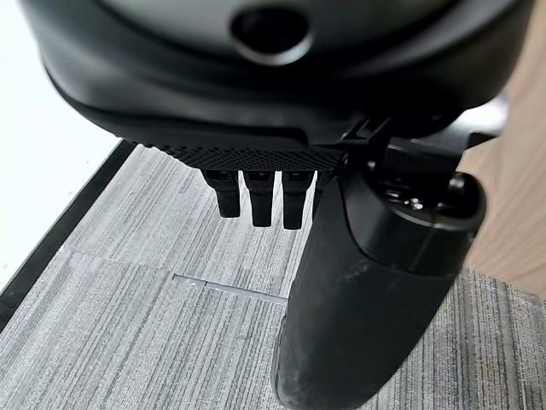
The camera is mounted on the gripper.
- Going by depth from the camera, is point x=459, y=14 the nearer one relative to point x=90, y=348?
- yes
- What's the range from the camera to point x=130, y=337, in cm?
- ~45 centimeters
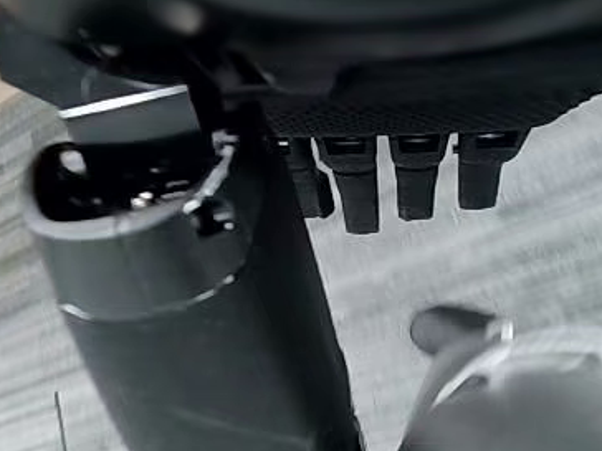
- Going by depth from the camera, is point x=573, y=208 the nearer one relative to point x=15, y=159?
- yes
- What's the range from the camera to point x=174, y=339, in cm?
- ~7 centimeters
